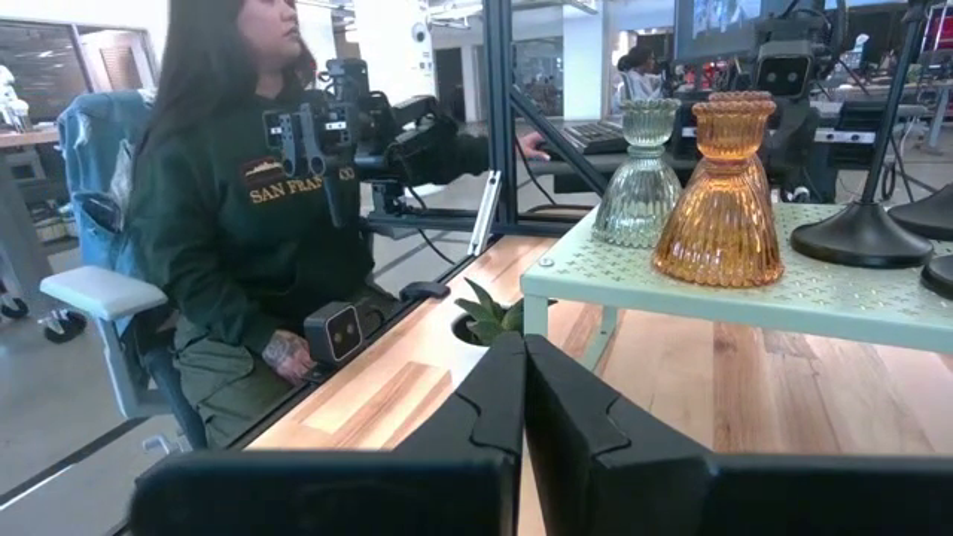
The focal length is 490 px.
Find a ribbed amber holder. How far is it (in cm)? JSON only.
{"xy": [719, 252], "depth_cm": 25.2}
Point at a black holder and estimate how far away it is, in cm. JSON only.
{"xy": [925, 216], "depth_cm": 30.2}
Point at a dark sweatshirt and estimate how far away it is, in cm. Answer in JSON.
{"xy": [249, 259], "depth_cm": 62.5}
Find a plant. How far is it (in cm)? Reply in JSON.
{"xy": [495, 320], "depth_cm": 35.6}
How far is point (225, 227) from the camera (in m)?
0.607
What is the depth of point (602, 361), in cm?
44.3
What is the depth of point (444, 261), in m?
0.748
